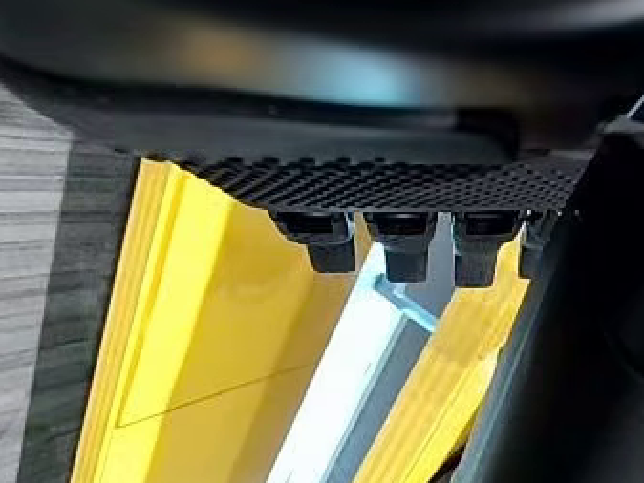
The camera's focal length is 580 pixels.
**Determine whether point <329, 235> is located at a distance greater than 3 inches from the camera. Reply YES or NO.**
YES

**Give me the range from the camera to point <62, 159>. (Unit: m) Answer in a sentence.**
Point <62, 159> appears at a camera distance of 0.810 meters.

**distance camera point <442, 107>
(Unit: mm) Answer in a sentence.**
Point <442, 107> appears at a camera distance of 54 millimeters.

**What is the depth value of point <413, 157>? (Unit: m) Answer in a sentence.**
Relative to the camera, point <413, 157> sits at a depth of 0.062 meters.

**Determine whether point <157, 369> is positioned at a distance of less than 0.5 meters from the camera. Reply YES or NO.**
NO

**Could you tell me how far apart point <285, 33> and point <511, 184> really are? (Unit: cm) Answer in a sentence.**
The direct distance between point <285, 33> and point <511, 184> works out to 5.1 centimeters.

